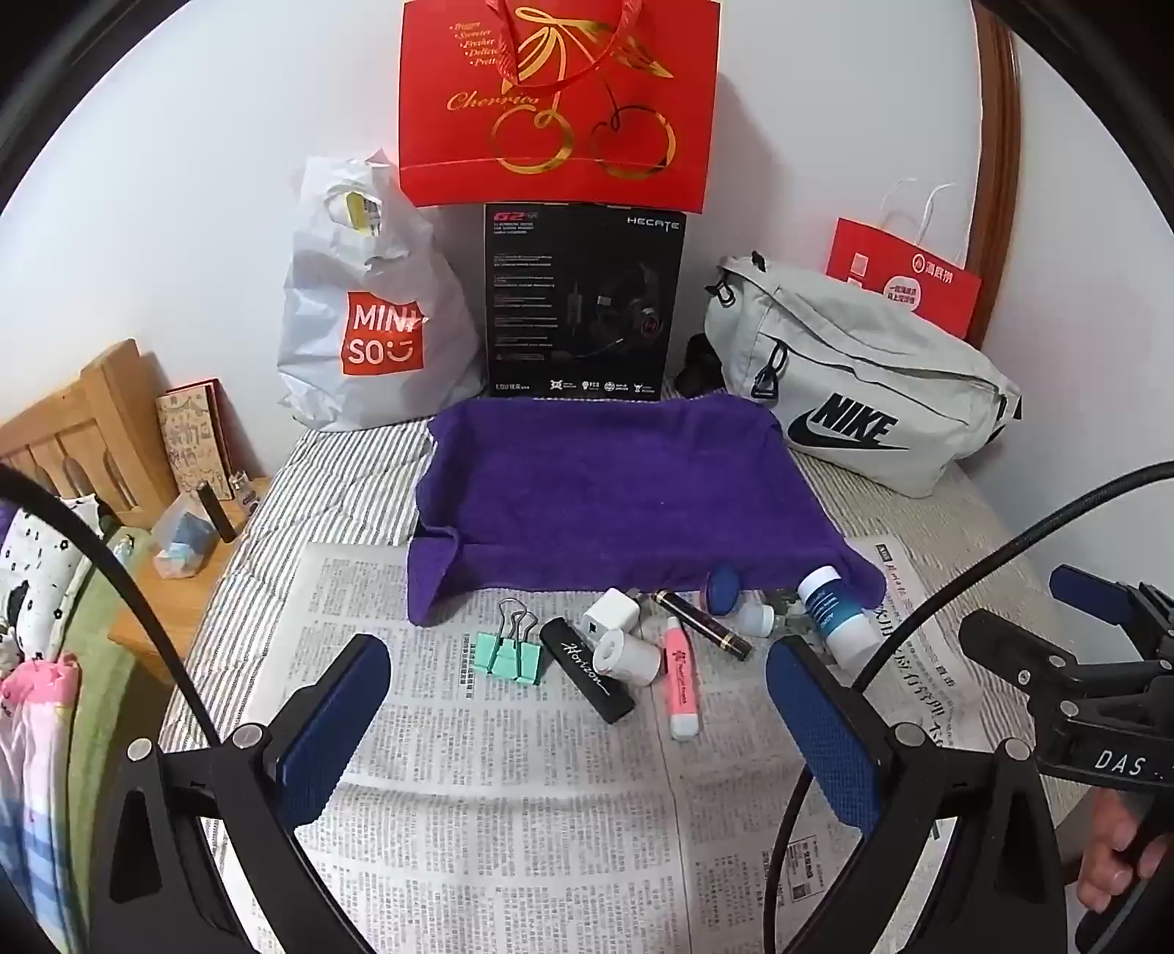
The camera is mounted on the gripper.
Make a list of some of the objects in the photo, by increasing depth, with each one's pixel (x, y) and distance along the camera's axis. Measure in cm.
1. pink tube: [682, 701]; 25.3 cm
2. white tape roll: [620, 655]; 25.3 cm
3. black cylindrical case: [609, 697]; 25.5 cm
4. white pill bottle: [846, 630]; 27.0 cm
5. white plastic cube: [615, 610]; 28.7 cm
6. black marker pen: [704, 624]; 29.2 cm
7. white Nike bag: [378, 329]; 38.2 cm
8. red paper bag: [920, 255]; 39.1 cm
9. purple towel: [519, 494]; 39.6 cm
10. white Nike bag: [852, 379]; 40.4 cm
11. black headset box: [580, 298]; 45.1 cm

